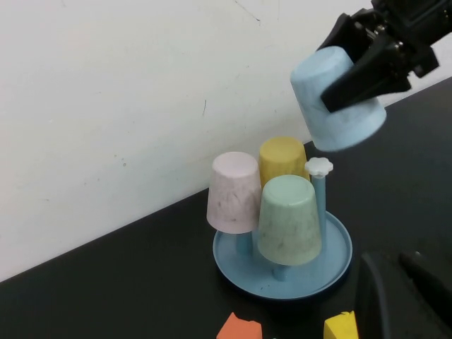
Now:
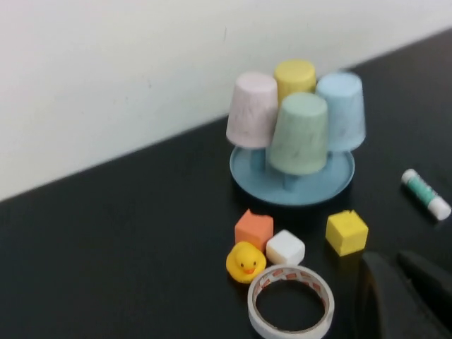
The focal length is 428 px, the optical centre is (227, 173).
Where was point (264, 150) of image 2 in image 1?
[250, 233]
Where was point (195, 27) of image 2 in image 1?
[173, 101]
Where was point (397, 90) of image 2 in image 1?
[391, 151]
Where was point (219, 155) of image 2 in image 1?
[203, 236]
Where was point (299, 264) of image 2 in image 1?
out of view
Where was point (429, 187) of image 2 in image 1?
hidden
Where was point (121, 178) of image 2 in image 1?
[94, 270]
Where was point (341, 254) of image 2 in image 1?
out of view
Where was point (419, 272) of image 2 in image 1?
on the gripper
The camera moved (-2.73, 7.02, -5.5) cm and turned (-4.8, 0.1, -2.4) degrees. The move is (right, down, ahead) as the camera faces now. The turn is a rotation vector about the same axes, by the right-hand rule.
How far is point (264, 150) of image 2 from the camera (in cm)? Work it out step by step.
Same point in image 1: (250, 233)
Lens distortion: small
With the camera's turn undone = (250, 233) rotated by (4.8, -0.1, 2.4) degrees = (247, 198)
Disparity in y = 198 - 150 = 48 px
Pixels from centre = 198 - 173 = 25 px
Depth = (focal length × move down - pixels from centre × move ahead) / disparity = (428 × 7.02 - 25 × (-5.5)) / 48 = (3004.56 - (-137.5)) / 48 = 3142.06 / 48 = 65.5 cm
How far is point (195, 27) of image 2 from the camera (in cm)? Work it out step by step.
Same point in image 1: (173, 101)
Lens distortion: small
With the camera's turn undone = (173, 101) rotated by (4.8, -0.1, 2.4) degrees = (175, 61)
Disparity in y = 61 - 27 = 34 px
Pixels from centre = 61 - 173 = -112 px
Depth = (focal length × move down - pixels from centre × move ahead) / disparity = (428 × 7.02 - (-112) × (-5.5)) / 34 = (3004.56 - 616) / 34 = 2388.56 / 34 = 70.3 cm
